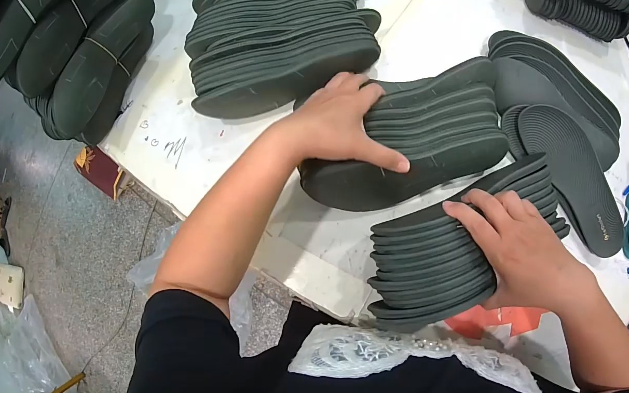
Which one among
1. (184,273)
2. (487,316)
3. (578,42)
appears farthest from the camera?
(578,42)

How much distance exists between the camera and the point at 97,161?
1.300 metres

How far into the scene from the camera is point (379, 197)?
375 mm

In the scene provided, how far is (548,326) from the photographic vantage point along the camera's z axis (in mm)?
333

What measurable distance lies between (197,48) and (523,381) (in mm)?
573

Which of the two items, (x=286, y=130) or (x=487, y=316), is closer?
(x=286, y=130)

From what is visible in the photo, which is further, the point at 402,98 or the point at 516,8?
the point at 516,8

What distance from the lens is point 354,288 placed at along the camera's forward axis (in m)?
0.388

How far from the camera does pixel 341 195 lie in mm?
364

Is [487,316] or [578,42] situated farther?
[578,42]

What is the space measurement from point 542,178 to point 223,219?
368 millimetres

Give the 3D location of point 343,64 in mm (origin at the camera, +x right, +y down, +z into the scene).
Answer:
(33, -172, 390)

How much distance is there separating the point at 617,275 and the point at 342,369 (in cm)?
46.8

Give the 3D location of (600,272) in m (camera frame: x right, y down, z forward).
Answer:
(0.441, 0.122, 0.338)

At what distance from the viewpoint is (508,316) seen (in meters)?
0.348

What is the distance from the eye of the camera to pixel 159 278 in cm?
28.5

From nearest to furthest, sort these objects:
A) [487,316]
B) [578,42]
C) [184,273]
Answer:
[184,273] < [487,316] < [578,42]

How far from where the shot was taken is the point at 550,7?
0.399 m

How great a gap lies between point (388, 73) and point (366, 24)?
8.3 cm

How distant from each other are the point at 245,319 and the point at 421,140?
3.162 feet

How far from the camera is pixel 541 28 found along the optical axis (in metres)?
0.438

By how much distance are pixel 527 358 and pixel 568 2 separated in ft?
2.087

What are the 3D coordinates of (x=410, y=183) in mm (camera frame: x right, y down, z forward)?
(112, -15, 361)
